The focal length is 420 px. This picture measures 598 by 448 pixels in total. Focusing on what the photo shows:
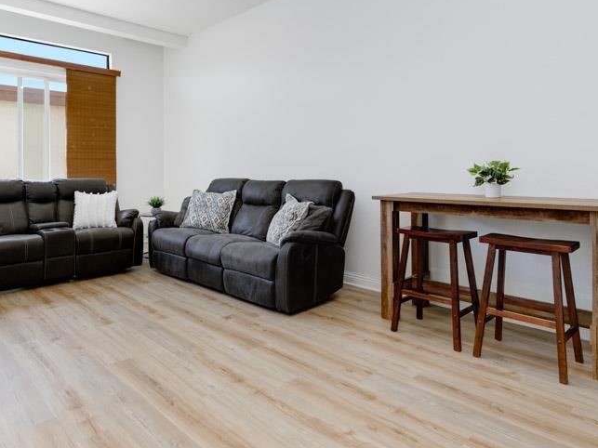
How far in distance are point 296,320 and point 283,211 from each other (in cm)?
100

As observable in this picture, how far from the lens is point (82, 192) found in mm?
4330

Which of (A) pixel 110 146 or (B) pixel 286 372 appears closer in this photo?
(B) pixel 286 372

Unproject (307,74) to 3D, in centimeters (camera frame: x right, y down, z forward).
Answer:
(7, -152, 425)

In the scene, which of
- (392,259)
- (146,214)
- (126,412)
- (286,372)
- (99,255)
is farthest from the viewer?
(146,214)

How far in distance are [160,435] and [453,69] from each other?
123 inches

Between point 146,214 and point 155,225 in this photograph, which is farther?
point 146,214

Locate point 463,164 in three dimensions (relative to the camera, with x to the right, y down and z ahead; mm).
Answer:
(1206, -461, 3347)

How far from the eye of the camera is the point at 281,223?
367cm

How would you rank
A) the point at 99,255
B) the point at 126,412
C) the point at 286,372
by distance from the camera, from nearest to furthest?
1. the point at 126,412
2. the point at 286,372
3. the point at 99,255

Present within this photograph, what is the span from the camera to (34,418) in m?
1.76

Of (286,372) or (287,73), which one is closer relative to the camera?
(286,372)

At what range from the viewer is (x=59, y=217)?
425 cm

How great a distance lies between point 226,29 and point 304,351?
162 inches

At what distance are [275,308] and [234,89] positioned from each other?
2.91 m

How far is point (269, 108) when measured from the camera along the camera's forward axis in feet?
15.2

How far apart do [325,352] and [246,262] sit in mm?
1059

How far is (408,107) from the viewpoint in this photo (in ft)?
11.8

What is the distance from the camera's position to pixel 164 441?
5.55 ft

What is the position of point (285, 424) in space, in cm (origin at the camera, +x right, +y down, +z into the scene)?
(-7, 84, 187)

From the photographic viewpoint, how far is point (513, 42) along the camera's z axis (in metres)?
3.04

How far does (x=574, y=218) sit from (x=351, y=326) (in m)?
1.45

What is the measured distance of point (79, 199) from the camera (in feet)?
13.8
